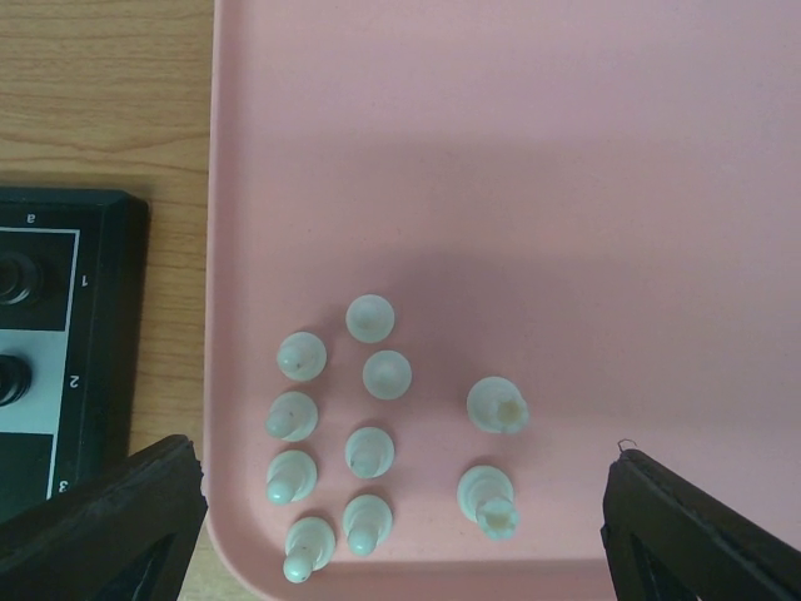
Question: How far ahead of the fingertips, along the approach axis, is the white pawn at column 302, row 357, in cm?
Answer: About 5.7cm

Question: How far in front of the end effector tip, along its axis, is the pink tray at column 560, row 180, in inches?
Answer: About 3.9in

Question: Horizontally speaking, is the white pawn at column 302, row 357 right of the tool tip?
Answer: No

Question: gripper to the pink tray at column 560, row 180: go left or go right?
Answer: Right

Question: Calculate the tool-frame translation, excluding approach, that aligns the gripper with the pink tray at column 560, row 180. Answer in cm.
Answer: Right 5.2cm and up 3.6cm

